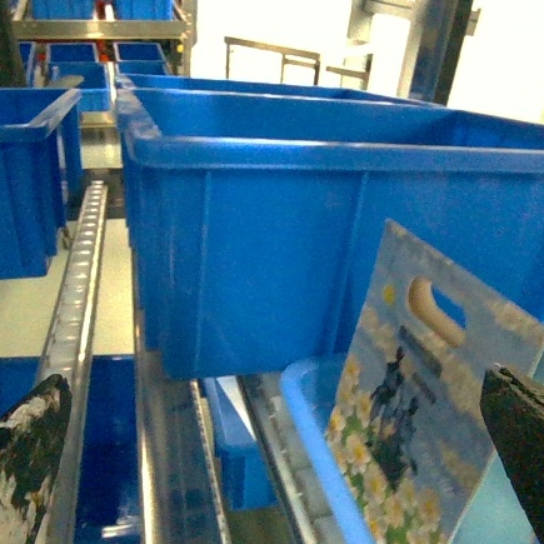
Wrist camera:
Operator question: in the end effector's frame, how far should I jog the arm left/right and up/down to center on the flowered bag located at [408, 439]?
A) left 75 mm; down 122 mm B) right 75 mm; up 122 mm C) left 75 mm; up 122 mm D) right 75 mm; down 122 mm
D) right 75 mm; down 122 mm
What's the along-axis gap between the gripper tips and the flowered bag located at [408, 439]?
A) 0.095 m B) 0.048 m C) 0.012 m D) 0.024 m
A) 0.095 m
